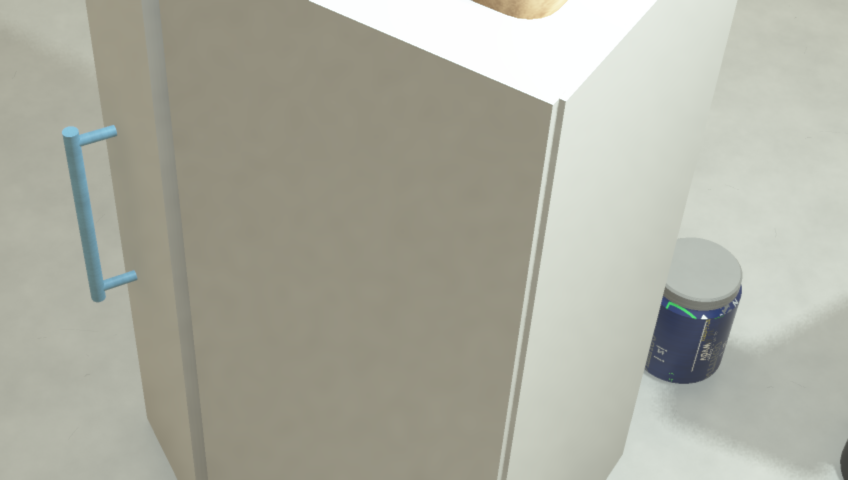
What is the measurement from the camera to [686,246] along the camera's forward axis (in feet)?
4.072

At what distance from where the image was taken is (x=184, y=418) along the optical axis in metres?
1.056

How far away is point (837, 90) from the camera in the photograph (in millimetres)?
1594

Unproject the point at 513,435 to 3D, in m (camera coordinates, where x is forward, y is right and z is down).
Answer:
(0.848, 0.054, 0.118)

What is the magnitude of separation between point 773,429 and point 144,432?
55.4 centimetres

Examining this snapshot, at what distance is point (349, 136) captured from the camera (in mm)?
754

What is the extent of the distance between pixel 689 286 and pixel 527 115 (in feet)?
1.878

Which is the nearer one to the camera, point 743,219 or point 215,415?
point 215,415

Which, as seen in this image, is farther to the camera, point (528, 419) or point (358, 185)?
point (528, 419)

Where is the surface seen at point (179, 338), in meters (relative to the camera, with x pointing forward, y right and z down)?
(0.977, -0.170, 0.069)

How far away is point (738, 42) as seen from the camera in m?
1.649

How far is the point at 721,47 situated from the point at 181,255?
1.230 ft

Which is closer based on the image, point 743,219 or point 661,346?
point 661,346

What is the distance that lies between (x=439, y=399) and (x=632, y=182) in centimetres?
17.6

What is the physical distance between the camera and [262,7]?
0.730 m

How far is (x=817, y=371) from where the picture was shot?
129.8 cm

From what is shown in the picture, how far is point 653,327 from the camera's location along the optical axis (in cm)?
109.6

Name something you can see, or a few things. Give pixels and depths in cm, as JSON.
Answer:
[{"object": "jar", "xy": [695, 312], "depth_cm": 120.8}]
